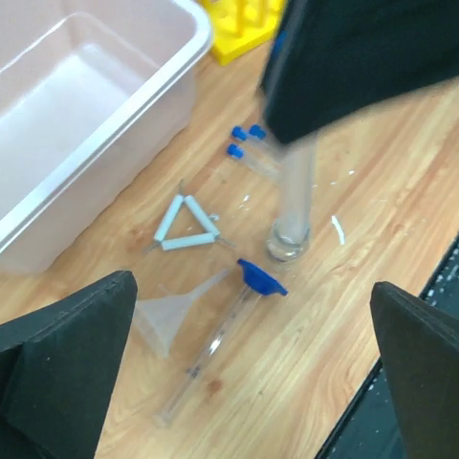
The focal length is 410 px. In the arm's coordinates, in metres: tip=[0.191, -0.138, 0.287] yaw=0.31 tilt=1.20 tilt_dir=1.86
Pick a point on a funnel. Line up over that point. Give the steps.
Funnel: pixel (160, 313)
Going straight down, the gripper lands at: (237, 340)
Gap right in the picture ≈ -0.074 m
Gap up in the picture ≈ 0.021 m
Picture right, in the arm's axes = (cos(yaw), sin(yaw)) = (cos(0.31), sin(0.31)) = (0.952, 0.305)
Picture up, in the arm's axes = (-sin(yaw), cos(yaw)) = (-0.305, 0.952)
Move = gap right × picture right + gap up × picture up = -0.074 × (0.952, 0.305) + 0.021 × (-0.305, 0.952) = (-0.077, -0.003) m
Goal = tip + move = (0.191, -0.138) + (-0.077, -0.003) = (0.114, -0.141) m
Length of the move = √((-0.077)² + (-0.003)²) = 0.077 m
Lined up before the move (within 0.02 m)? 0.077 ≥ 0.02, so no
